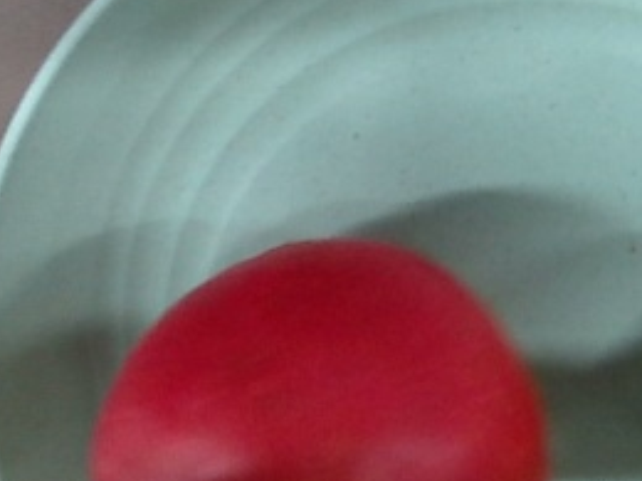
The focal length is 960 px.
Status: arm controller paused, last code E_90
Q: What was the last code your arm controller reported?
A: The last code reported was E_90.
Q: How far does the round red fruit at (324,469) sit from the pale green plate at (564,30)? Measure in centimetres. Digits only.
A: 8.8
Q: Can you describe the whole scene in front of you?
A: A smooth, rounded red object fills the lower part of my view, cut off by the bottom edge. Behind it is a pale green dish with curved ridges and soft shadows across it. A bit of brownish surface shows past the rim at the top left.
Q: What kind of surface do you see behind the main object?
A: It is a pale greenish dish with curved ridges running around it.
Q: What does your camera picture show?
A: It shows a close-up of a shiny, rounded red object against a pale, ridged dish.
